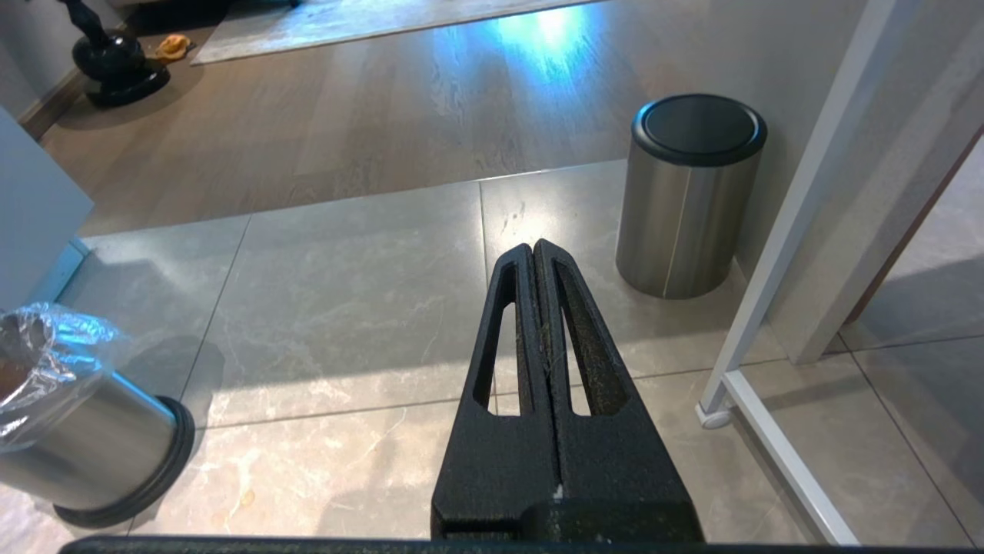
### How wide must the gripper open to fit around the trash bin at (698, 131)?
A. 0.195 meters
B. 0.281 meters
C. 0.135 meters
A.

